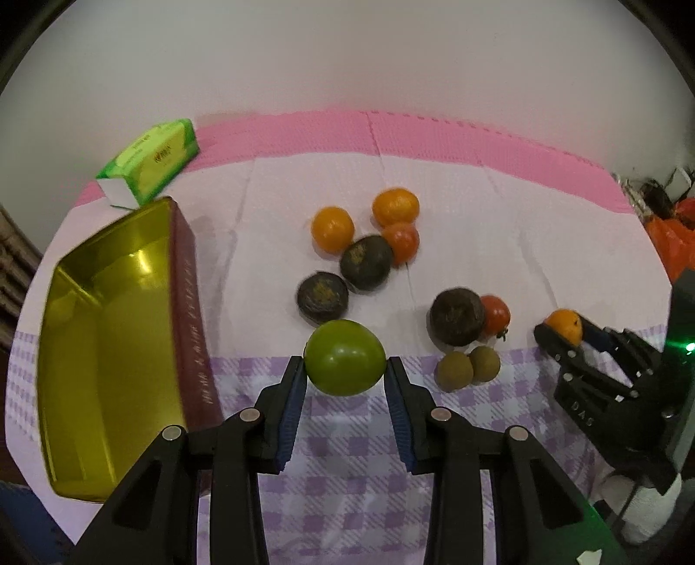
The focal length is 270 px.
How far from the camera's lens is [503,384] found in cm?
16.6

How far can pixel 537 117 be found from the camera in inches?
12.80

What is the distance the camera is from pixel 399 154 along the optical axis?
11.75 inches

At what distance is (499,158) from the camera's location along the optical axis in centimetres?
31.6

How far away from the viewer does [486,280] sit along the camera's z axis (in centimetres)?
21.0

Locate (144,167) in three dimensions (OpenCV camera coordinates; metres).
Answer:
(-0.242, -0.154, 0.226)

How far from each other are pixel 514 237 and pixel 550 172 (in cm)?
24.0

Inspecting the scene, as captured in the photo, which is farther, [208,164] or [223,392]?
[208,164]

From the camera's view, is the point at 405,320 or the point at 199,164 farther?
the point at 199,164

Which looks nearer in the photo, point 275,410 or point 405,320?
point 275,410

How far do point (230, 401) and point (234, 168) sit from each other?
264mm

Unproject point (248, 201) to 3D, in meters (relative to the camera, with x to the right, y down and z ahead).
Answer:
(-0.099, -0.096, 0.249)

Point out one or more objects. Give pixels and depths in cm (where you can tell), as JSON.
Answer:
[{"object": "checked cloth", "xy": [348, 456], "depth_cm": 14.3}, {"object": "green fruit", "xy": [344, 357], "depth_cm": 10.7}, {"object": "gold tin", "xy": [109, 348]}]

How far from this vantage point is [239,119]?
0.356 m

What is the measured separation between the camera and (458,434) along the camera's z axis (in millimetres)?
64

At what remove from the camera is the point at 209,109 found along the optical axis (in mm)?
328

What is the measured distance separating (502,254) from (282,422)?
24.0 centimetres

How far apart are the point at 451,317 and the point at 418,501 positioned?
12.3 centimetres
